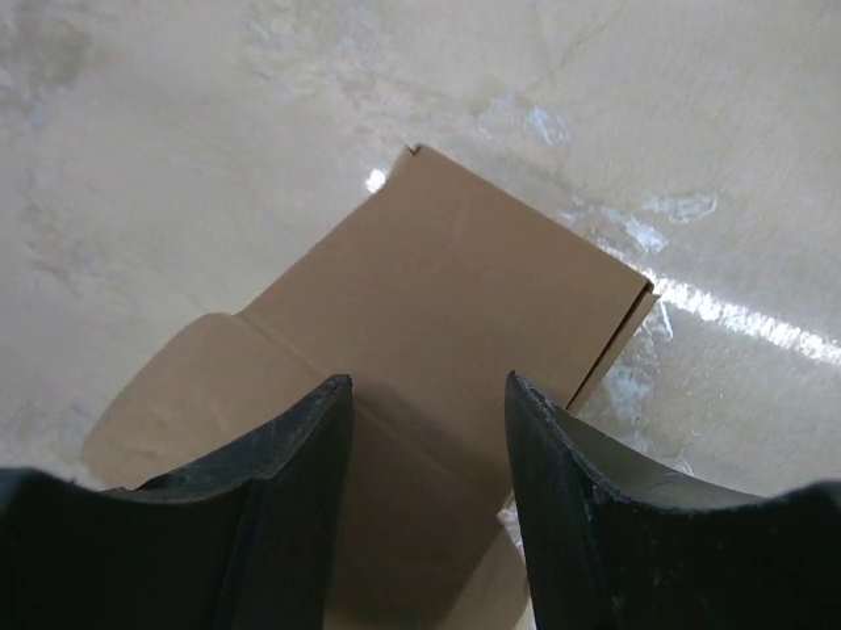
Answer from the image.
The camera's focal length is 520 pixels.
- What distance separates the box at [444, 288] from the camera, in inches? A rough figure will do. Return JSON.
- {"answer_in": 7}
